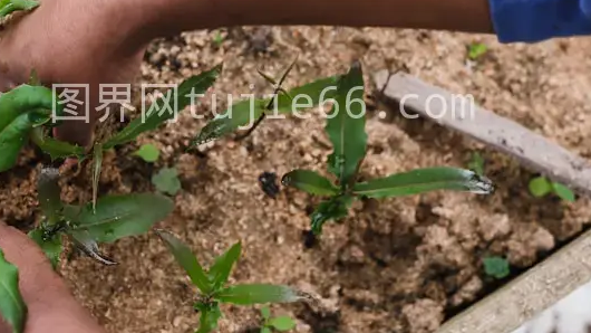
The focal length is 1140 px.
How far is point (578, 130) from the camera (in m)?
0.776
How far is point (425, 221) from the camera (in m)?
0.729
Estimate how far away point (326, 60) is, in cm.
74.5
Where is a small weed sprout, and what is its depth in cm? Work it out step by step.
Pixel: (354, 158)
Opposite edges: (286, 174), (491, 191)
Span in pixels = sqrt((491 - 286)^2 + (191 - 174)^2) = 206 px
Actual span ≈ 11.7 cm
Depth = focal length * actual span / span in pixels = 1140 * 11.7 / 206 = 64.7 cm
